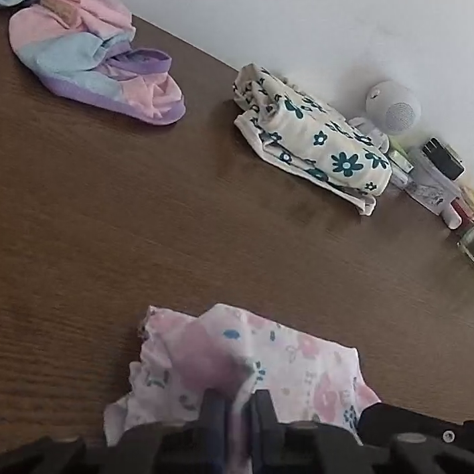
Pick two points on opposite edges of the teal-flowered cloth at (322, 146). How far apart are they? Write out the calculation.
Real span ~ 18.8 cm
Edges: (234, 98), (387, 182)
Span in the image = sqrt((387 - 234)**2 + (182 - 98)**2) = 175 px
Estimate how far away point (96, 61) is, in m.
0.364
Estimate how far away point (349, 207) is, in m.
0.522
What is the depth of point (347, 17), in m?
0.621
